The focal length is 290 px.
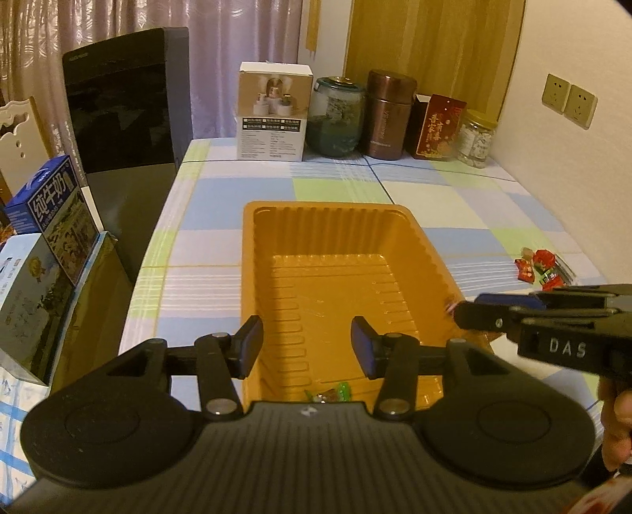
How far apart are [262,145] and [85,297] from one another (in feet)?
2.008

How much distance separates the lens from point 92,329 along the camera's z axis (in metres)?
0.632

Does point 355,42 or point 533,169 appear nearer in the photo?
point 355,42

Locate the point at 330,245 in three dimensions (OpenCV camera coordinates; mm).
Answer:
(29, -6, 377)

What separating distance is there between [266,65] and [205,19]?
1.001m

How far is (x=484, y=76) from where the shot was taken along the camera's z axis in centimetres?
60.1

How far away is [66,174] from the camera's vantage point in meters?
0.551

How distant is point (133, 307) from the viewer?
28.8cm

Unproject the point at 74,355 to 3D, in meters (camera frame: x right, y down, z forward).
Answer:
(-0.574, 0.260, 0.517)

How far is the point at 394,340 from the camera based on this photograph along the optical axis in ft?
0.331

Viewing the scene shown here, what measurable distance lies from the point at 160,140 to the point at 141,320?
57.8 centimetres

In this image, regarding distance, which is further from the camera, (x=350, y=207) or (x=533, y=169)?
(x=533, y=169)

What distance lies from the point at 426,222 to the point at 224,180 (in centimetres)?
35.6

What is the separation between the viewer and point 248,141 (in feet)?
1.748

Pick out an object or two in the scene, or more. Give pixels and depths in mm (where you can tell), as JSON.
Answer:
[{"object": "orange tray", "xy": [261, 285]}, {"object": "green-wrapped candy", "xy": [330, 394], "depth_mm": 240}]

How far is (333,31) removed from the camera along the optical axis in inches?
24.05

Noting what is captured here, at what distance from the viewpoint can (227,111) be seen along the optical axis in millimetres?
1376

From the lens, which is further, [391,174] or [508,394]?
[391,174]
